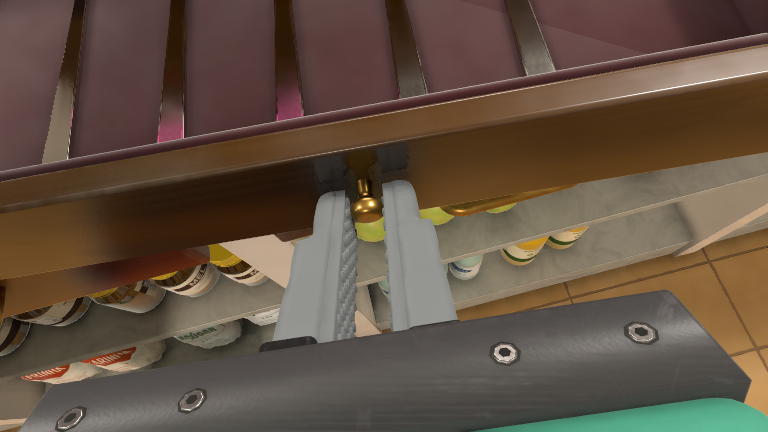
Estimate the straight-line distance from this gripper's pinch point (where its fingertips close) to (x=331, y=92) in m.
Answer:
0.070

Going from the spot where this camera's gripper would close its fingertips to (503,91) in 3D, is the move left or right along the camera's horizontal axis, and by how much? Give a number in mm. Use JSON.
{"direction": "right", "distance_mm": 43}

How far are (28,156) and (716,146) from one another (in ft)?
0.970

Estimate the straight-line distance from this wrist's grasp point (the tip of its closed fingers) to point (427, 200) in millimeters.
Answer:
30

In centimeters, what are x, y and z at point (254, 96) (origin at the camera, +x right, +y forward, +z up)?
(-6.0, 20.9, 5.5)

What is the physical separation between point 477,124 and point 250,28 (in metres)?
0.145

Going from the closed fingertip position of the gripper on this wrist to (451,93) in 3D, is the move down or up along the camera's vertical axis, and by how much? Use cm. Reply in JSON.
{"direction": "up", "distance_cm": 3.7}

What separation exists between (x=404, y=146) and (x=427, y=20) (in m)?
0.102

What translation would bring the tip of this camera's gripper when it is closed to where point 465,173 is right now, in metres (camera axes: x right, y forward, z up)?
(0.035, 0.000, 0.013)

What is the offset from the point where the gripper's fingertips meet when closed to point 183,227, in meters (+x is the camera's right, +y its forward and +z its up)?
(-0.073, 0.012, -0.007)

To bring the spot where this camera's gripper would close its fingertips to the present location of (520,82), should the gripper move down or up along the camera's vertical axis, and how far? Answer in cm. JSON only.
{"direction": "up", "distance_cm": 4.1}

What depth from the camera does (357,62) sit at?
20.9 cm

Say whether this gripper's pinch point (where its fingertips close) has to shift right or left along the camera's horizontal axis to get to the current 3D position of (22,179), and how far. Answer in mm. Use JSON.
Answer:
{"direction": "left", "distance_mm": 114}

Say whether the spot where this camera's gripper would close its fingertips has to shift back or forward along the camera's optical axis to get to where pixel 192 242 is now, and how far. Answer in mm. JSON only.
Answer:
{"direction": "forward", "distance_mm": 27}

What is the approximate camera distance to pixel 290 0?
0.225m

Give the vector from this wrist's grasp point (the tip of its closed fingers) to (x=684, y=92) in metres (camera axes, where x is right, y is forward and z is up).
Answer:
(0.094, -0.031, 0.034)

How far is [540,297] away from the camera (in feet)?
3.378

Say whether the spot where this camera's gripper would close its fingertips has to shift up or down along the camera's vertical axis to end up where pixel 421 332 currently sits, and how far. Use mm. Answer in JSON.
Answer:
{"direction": "down", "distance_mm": 22}

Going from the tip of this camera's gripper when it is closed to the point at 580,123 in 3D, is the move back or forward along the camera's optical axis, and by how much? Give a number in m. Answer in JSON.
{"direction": "back", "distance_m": 0.022}

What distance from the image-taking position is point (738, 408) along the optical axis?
5.6cm
